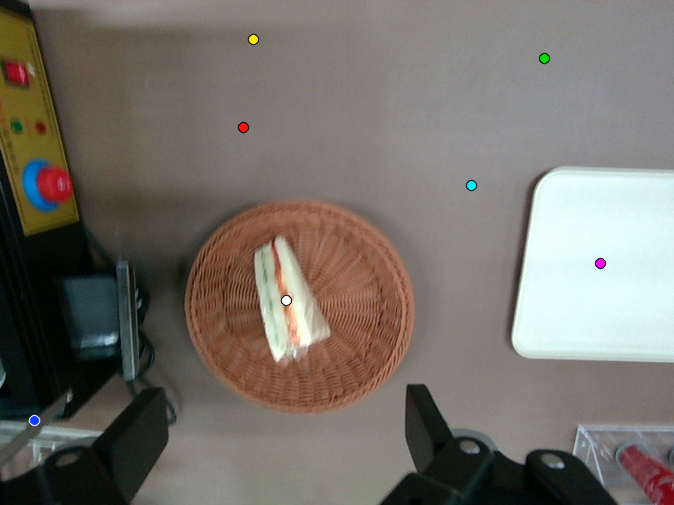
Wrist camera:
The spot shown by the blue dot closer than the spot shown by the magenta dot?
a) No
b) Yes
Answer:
b)
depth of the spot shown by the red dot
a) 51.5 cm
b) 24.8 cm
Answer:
a)
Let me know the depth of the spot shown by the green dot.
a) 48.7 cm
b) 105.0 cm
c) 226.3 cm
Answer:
a)
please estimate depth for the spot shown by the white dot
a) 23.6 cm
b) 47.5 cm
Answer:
b)
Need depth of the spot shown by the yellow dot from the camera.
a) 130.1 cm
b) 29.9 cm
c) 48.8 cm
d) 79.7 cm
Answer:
c)
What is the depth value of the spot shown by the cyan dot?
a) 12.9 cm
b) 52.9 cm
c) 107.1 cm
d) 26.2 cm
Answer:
b)
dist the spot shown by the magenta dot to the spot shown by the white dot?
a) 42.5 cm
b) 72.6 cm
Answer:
a)
